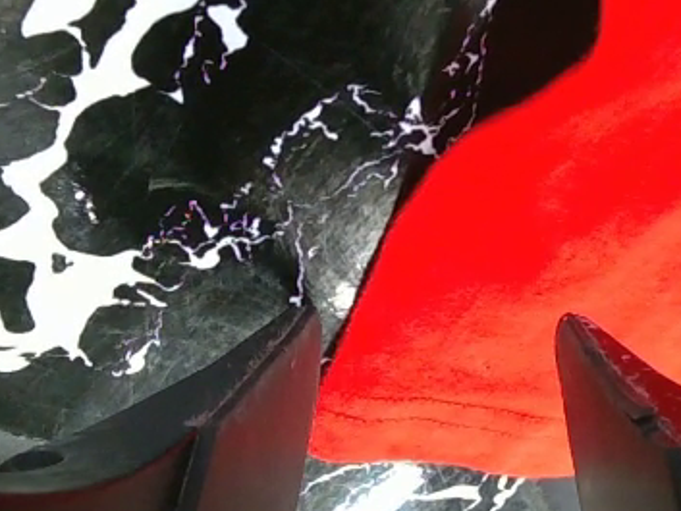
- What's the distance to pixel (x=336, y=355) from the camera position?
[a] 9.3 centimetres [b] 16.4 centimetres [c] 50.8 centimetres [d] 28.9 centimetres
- [b]
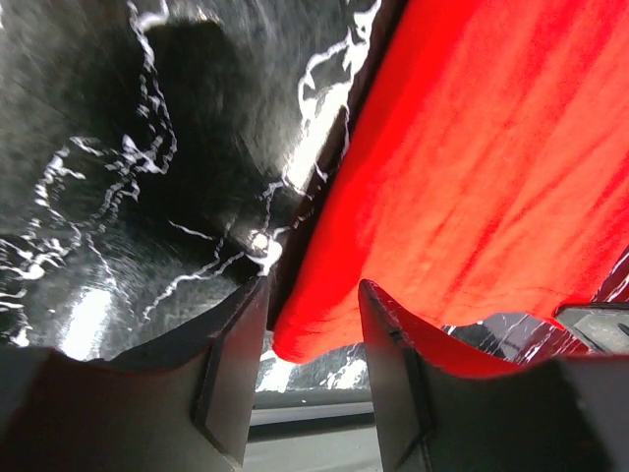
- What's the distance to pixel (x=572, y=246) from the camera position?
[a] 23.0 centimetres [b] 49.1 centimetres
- [a]
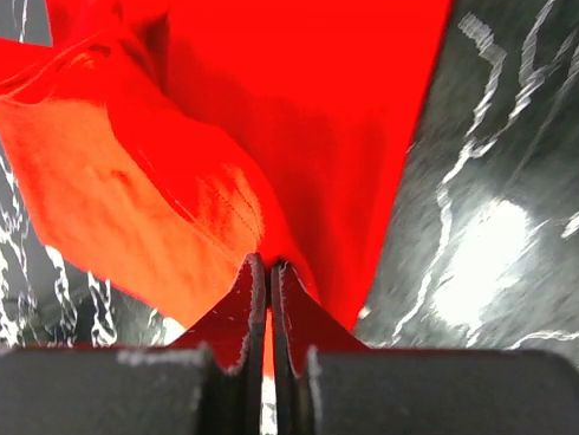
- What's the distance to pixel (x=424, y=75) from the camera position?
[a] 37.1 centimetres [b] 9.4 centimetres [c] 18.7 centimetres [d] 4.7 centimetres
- [c]
